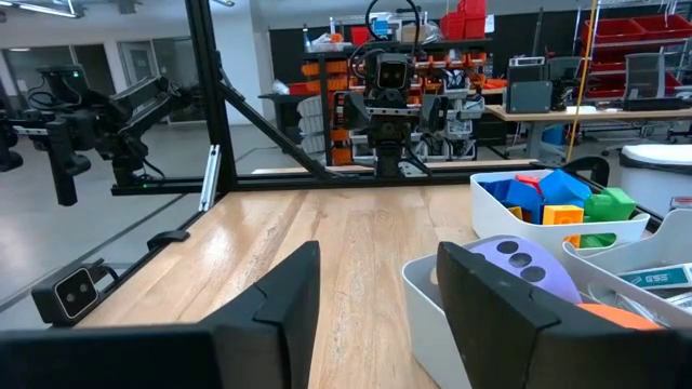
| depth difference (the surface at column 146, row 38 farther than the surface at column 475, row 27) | 2.64 m |
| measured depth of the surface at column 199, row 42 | 0.68 m |
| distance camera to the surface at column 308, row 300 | 0.08 m |
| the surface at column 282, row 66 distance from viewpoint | 4.74 m |
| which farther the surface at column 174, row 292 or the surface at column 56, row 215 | The surface at column 56, row 215 |
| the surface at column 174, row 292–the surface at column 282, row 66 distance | 4.76 m |
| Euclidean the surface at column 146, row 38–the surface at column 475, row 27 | 4.56 m |
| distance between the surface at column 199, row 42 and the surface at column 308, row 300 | 0.73 m |
